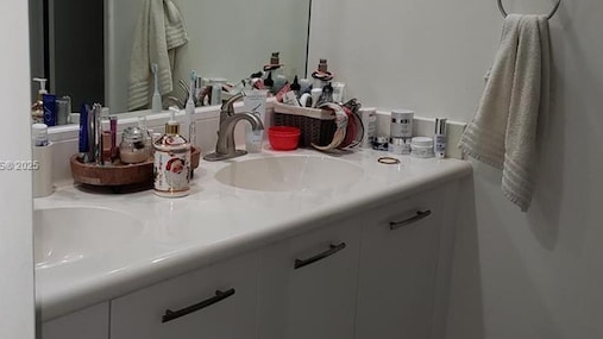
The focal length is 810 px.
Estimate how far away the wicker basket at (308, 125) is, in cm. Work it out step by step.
Edge pixels: (270, 123), (335, 131)
Actual size: about 18.8 cm
Size in the image = sqrt((335 - 270)^2 + (131 - 123)^2) = 65 px
Distance = focal length * actual size / size in the image = 810 * 18.8 / 65 = 234.3 cm
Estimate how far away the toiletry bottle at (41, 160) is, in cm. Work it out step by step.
Edge pixels: (40, 123), (42, 197)
Actual size: about 15.9 cm
Size in the image = sqrt((42 - 40)^2 + (197 - 123)^2) = 74 px
Distance = focal length * actual size / size in the image = 810 * 15.9 / 74 = 174.0 cm
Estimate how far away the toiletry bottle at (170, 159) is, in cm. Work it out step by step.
Edge pixels: (172, 121), (172, 196)
Actual size: about 16.8 cm
Size in the image = 196 - 121 = 75 px
Distance = focal length * actual size / size in the image = 810 * 16.8 / 75 = 181.4 cm
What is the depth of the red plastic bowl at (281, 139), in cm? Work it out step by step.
Edge pixels: (267, 137), (300, 137)
Actual size: about 9.4 cm
Size in the image = 300 - 267 = 33 px
Distance = focal length * actual size / size in the image = 810 * 9.4 / 33 = 230.7 cm
